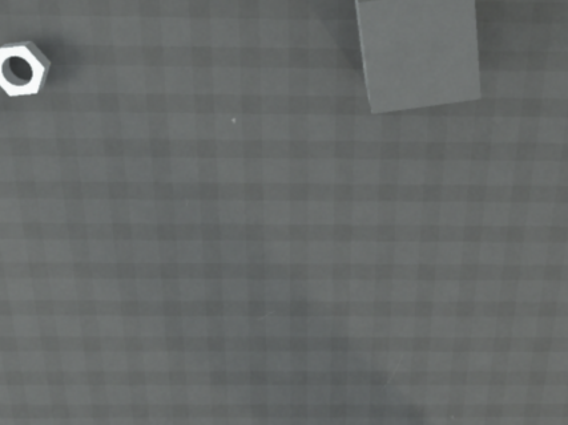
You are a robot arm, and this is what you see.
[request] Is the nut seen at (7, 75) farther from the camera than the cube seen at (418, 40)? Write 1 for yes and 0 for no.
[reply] 1
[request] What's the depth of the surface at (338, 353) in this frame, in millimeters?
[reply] roughly 420 mm
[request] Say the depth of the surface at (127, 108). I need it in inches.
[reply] roughly 15 in
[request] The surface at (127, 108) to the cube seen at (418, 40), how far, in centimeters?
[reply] roughly 13 cm
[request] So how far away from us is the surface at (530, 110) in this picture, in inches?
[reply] roughly 14 in
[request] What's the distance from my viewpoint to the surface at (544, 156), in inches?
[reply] roughly 15 in
